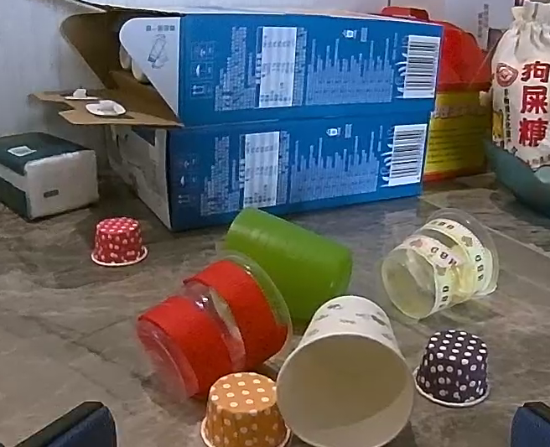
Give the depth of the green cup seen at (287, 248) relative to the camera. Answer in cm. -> 42.7 centimeters.
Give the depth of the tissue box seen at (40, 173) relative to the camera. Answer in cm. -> 61.8 centimeters.
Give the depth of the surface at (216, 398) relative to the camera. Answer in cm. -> 32.2 centimeters.
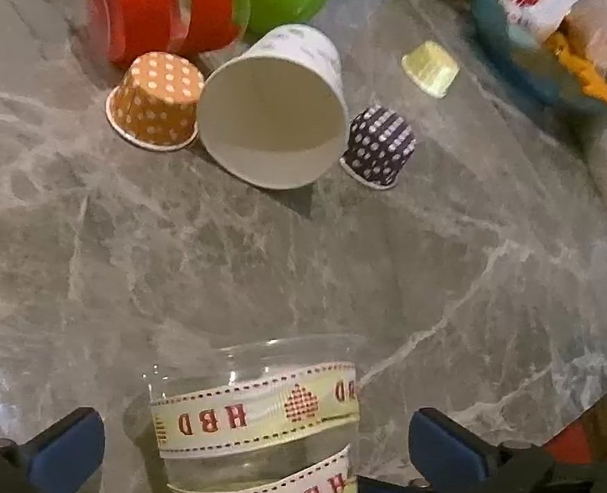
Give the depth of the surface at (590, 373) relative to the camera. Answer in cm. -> 35.7 centimeters.
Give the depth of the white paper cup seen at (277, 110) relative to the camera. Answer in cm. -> 23.3 centimeters.
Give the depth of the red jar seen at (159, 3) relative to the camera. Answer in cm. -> 23.0 centimeters.
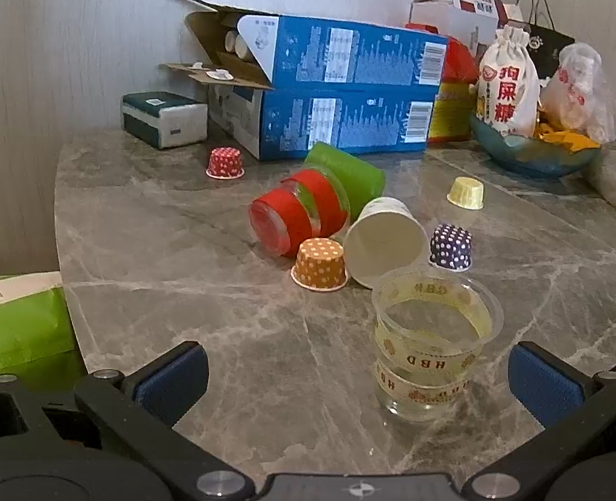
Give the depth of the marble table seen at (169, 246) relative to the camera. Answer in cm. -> 43.5 centimeters.
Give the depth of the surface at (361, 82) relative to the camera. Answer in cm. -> 66.3 centimeters.
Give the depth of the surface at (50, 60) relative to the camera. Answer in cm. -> 64.7 centimeters.
